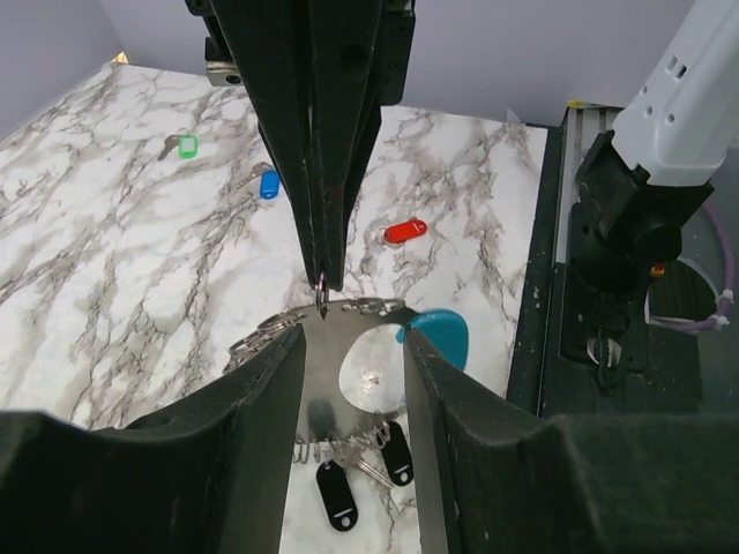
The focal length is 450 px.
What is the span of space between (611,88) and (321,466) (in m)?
0.593

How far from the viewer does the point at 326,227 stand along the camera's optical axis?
15.5cm

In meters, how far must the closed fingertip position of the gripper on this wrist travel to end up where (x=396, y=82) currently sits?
0.104

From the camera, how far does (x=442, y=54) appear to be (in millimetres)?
624

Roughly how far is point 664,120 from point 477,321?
21.4 centimetres

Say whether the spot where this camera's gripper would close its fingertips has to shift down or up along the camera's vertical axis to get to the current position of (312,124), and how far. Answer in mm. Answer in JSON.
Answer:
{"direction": "up", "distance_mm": 68}

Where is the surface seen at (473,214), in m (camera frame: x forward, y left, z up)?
(0.507, -0.114, 0.077)

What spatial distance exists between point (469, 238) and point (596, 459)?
0.466m

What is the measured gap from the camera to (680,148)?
0.294 m

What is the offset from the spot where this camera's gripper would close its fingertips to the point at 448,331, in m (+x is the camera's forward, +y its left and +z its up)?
(0.072, -0.044, -0.005)

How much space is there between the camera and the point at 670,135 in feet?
0.957

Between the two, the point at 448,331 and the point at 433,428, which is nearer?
the point at 433,428

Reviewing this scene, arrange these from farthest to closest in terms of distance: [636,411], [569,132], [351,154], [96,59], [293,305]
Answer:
[96,59]
[569,132]
[293,305]
[636,411]
[351,154]

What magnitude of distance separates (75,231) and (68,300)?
0.334 feet

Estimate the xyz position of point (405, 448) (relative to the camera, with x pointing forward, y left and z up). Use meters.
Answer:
(0.345, -0.025, -0.127)

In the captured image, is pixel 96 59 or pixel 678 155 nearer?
pixel 678 155

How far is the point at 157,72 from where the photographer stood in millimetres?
724

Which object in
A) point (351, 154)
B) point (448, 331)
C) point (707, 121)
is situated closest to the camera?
point (351, 154)

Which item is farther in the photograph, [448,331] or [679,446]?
[448,331]

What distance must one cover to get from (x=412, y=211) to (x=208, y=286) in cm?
23.4

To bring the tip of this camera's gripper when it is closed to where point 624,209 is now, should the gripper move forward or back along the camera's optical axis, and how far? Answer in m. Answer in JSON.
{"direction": "forward", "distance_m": 0.181}

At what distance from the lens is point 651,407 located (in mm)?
364

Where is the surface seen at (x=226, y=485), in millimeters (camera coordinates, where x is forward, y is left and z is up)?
(69, 22, -31)

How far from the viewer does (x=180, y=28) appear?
714 millimetres

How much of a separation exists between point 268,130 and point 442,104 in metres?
0.606

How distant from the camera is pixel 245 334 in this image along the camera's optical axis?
41.8cm

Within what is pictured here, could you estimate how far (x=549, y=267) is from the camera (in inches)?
18.14
